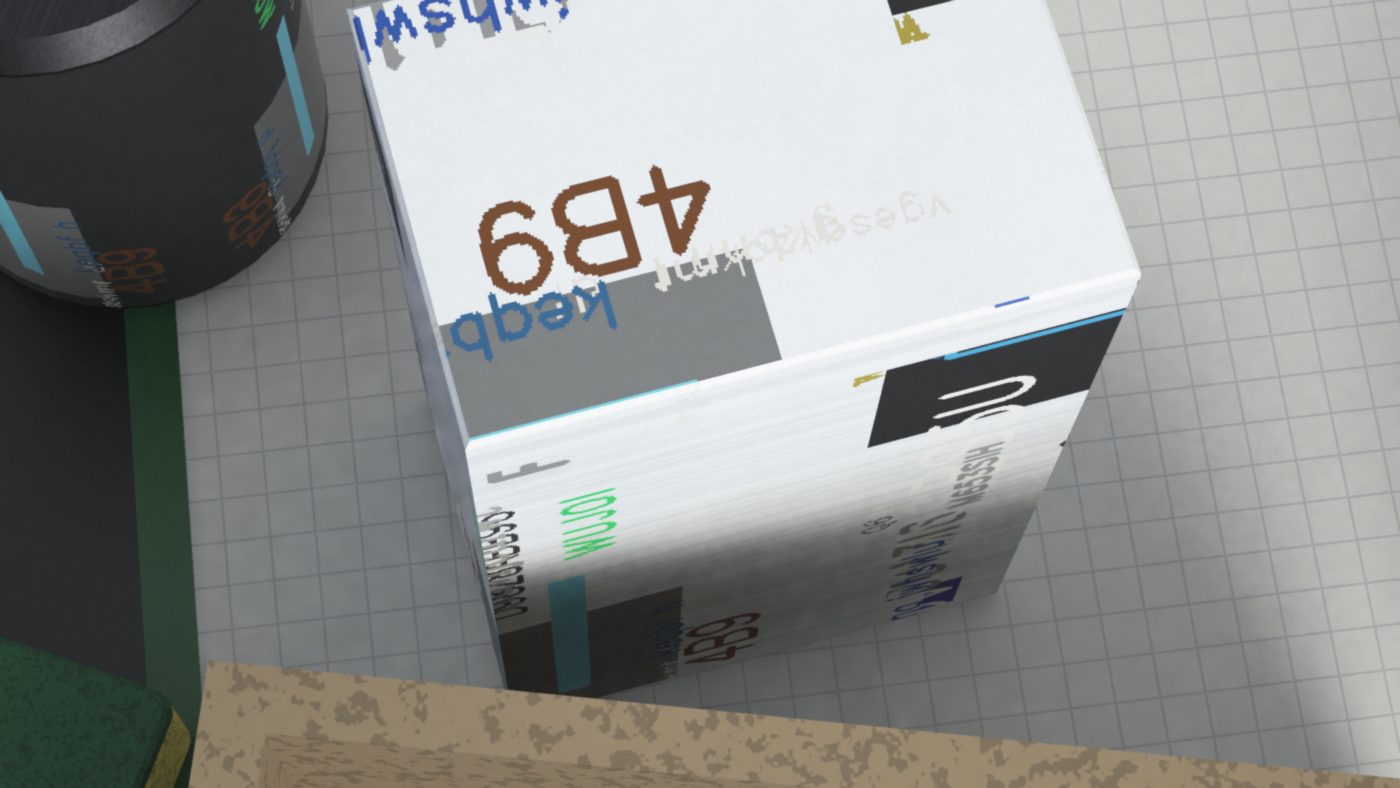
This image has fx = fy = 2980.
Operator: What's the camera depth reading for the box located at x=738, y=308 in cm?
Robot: From the viewpoint of this photo, the box located at x=738, y=308 is 38.1 centimeters away.
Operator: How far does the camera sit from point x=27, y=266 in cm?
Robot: The picture puts point x=27, y=266 at a depth of 53.3 centimeters.
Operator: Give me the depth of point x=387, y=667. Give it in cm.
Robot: The scene depth at point x=387, y=667 is 53.1 centimeters.
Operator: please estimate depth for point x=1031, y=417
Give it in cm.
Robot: Point x=1031, y=417 appears at a camera distance of 43.4 centimeters.
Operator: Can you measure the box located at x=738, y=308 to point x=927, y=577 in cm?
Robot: Straight-line distance, the box located at x=738, y=308 to point x=927, y=577: 14.0 centimeters.
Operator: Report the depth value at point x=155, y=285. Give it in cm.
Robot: The depth of point x=155, y=285 is 53.7 centimeters.
